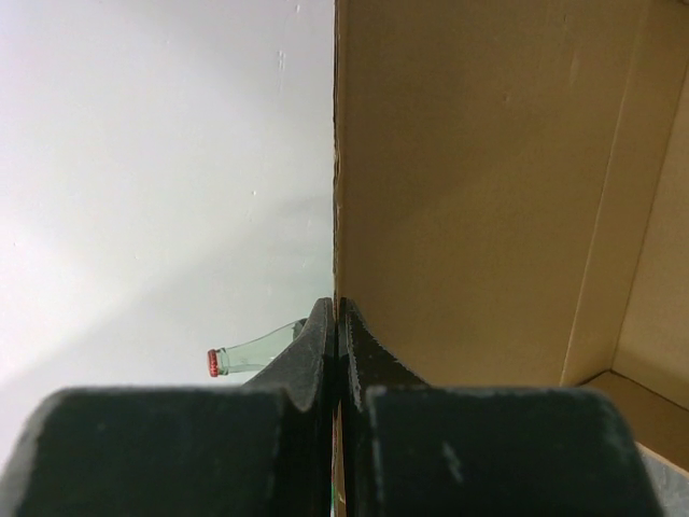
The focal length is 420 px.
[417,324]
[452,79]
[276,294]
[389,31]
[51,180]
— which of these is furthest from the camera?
[276,294]

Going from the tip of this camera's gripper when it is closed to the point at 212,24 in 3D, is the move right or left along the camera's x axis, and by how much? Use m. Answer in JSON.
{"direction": "left", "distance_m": 0.124}

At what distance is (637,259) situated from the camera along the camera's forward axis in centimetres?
30.5

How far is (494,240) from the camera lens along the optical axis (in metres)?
0.22

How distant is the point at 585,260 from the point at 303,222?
16.20 inches

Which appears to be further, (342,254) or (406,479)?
(342,254)

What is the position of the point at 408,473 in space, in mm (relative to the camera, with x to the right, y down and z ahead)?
(5, 16, 30)

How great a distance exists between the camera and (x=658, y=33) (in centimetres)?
23.3

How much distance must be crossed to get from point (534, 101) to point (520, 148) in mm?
23

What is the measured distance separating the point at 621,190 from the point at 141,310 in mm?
610

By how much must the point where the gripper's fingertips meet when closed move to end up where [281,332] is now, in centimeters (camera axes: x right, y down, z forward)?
(-6.4, 6.2, 31.1)

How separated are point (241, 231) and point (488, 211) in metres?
0.43

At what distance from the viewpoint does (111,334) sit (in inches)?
24.99

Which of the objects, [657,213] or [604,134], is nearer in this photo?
[604,134]

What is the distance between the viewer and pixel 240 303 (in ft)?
2.27

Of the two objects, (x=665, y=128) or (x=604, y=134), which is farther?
(x=665, y=128)

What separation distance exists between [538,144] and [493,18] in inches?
2.80

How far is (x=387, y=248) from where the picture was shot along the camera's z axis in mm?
183

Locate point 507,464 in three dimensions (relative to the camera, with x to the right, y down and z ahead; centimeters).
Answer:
(1.2, 1.5, 3.1)

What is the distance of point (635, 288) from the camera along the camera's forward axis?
12.04 inches

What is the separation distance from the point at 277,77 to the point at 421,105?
0.34m

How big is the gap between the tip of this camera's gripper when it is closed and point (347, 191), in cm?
4.6

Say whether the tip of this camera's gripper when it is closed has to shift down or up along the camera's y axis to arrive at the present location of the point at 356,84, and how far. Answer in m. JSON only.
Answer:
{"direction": "up", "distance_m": 0.081}

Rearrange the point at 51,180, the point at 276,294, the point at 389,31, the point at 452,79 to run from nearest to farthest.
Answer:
1. the point at 389,31
2. the point at 452,79
3. the point at 51,180
4. the point at 276,294

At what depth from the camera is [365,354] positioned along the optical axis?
0.10 m

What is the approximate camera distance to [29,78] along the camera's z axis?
15.08 inches

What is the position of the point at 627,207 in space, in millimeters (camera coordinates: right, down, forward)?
(190, -35, 278)
